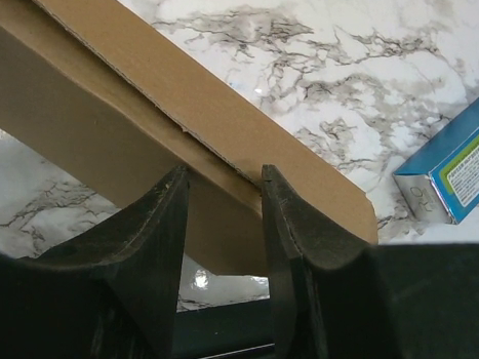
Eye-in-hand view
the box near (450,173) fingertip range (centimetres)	24.1
